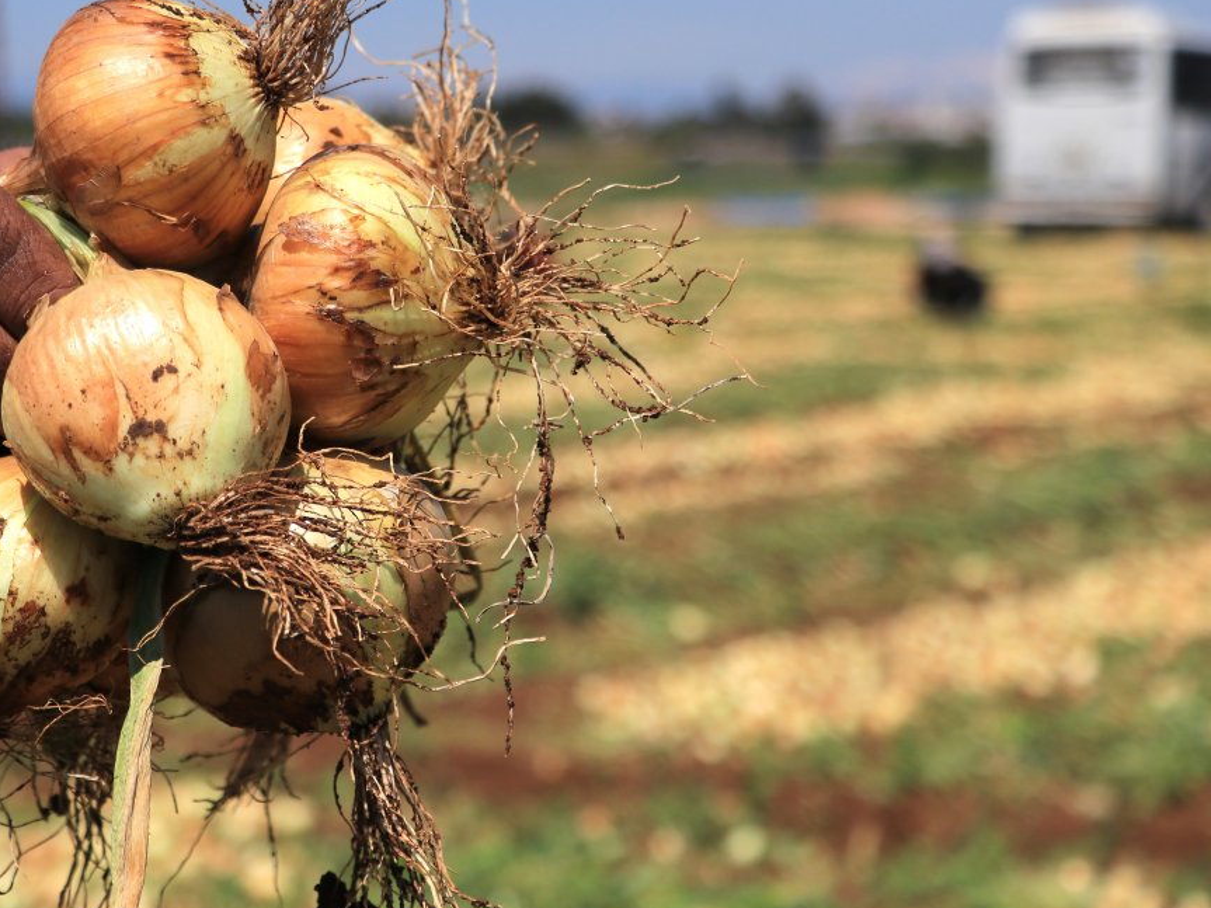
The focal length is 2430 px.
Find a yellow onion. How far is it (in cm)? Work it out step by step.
Pixel: (359, 294)
Endpoints: (350, 146), (372, 442)
Apparent size = √((372 - 350)² + (442 - 146)²) = 297 px
Physical size ≈ 7.9 cm
Distance = focal length · physical size / apparent size = 2430 · 7.9 / 297 = 64.6 cm
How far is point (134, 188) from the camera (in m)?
0.64
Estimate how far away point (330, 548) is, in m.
0.63
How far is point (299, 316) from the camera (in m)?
0.64
